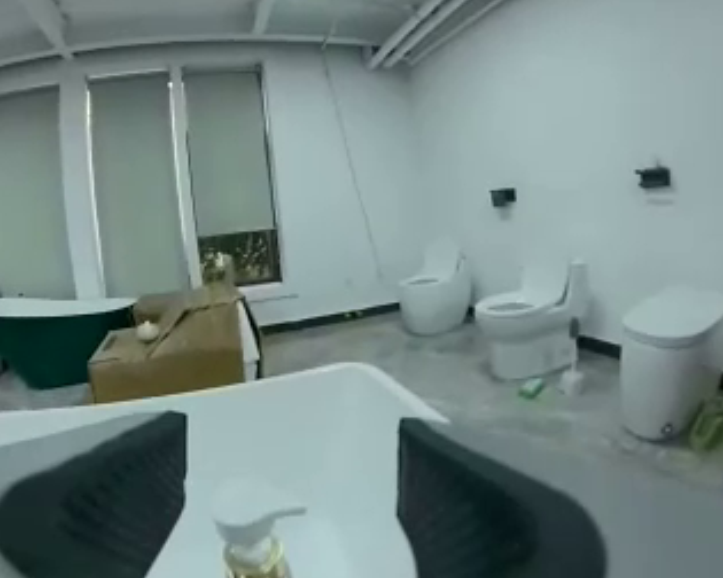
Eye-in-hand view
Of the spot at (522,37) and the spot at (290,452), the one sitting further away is the spot at (522,37).
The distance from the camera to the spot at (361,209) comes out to 3.36m.
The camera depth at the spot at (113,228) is 2.53m.
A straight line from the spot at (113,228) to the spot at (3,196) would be 1.11m long.
